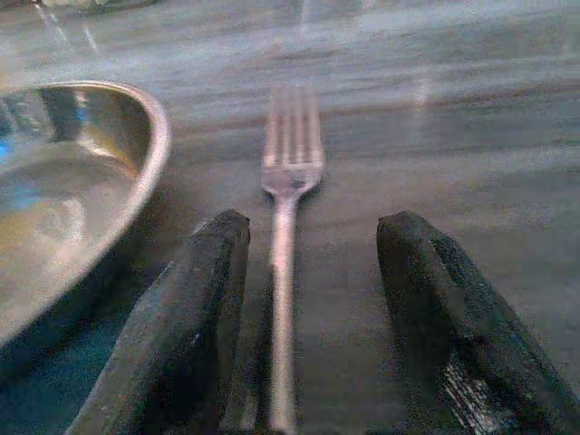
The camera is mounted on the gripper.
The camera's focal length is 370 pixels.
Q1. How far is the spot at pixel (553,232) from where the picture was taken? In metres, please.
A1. 0.096 metres

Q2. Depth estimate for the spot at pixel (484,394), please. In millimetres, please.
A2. 56 millimetres

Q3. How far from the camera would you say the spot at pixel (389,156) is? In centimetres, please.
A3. 13.3 centimetres

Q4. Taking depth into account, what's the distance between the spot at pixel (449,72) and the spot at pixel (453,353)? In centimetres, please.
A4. 14.9 centimetres

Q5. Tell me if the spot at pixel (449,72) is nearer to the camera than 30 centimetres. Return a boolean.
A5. true

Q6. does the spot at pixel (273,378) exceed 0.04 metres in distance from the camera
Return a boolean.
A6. true

